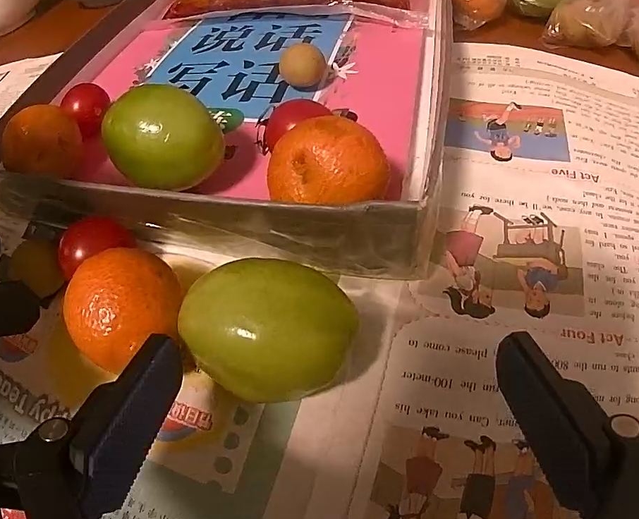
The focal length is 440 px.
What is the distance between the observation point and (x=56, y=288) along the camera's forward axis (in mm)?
157

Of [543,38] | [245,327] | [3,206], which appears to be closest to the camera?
[245,327]

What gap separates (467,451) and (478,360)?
30 millimetres

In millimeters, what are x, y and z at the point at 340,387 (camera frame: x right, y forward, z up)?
(6, 132, -40)

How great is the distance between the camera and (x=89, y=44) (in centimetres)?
23.4

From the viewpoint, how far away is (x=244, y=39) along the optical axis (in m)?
0.24

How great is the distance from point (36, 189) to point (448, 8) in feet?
0.72

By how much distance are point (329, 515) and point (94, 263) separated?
103 millimetres

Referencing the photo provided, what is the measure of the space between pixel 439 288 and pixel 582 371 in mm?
59

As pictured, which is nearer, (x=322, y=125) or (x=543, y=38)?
(x=322, y=125)

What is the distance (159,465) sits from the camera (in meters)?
0.12

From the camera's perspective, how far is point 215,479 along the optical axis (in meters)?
0.12

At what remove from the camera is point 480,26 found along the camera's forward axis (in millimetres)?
239

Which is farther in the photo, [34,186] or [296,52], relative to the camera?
[296,52]

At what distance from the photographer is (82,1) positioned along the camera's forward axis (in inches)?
13.97

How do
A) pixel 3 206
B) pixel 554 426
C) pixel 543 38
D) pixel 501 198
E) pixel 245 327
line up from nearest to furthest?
pixel 554 426 < pixel 245 327 < pixel 501 198 < pixel 3 206 < pixel 543 38

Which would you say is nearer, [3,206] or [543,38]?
[3,206]

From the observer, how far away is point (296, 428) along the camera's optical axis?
12.6 cm

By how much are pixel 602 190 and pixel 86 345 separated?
0.21m

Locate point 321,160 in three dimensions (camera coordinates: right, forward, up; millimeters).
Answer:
(0, 124, 29)

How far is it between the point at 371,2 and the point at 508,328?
21.4cm

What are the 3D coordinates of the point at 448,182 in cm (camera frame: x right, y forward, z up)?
(5.4, 17.3, 3.1)

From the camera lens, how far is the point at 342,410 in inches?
5.04
